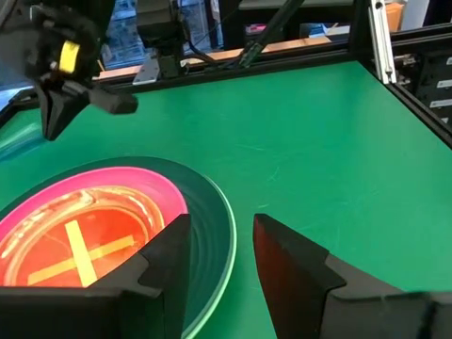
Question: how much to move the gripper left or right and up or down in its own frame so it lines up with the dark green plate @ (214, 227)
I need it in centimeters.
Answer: Right: 0.8 cm, down: 8.4 cm.

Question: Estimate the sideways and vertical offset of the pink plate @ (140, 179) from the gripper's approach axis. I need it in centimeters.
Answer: Left: 6.5 cm, down: 6.0 cm.

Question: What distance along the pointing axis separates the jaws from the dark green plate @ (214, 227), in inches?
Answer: 5.7 in.

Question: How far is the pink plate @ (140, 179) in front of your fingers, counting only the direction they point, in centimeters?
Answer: 20.0 cm.

